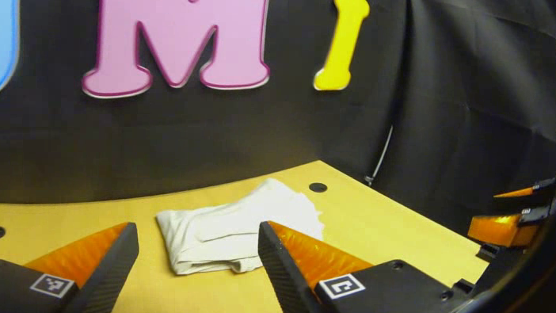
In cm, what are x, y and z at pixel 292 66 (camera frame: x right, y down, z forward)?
(4.1, -22.3, 53.3)

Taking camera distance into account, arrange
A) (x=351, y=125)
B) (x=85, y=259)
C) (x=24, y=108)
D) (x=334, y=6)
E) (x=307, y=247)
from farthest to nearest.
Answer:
(x=351, y=125) > (x=334, y=6) > (x=24, y=108) > (x=307, y=247) > (x=85, y=259)

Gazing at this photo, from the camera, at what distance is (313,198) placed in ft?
2.306

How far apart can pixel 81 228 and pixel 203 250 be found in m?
0.288

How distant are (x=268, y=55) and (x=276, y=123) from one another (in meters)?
0.201

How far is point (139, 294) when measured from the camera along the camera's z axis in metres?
0.337

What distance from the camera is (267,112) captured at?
58.0 cm

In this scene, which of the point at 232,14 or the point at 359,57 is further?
the point at 359,57

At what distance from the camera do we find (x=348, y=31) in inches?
22.49

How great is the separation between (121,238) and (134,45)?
13.71 inches

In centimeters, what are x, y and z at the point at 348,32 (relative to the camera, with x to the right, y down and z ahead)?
(20.9, -34.6, 57.5)

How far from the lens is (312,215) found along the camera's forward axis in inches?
24.02

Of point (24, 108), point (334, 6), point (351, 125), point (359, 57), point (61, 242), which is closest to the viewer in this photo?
point (24, 108)

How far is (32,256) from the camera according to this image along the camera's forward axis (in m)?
0.298

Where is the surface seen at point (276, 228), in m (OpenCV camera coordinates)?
(0.001, 0.049, 0.147)

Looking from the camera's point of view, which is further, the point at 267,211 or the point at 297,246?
the point at 267,211

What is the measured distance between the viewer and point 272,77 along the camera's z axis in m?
0.520

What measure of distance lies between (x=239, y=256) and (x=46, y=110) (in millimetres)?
463

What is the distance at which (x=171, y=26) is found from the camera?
1.072ft

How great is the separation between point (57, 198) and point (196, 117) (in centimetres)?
41.3

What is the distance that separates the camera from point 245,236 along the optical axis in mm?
496

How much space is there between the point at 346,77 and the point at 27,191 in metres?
0.894

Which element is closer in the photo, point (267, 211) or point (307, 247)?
point (307, 247)
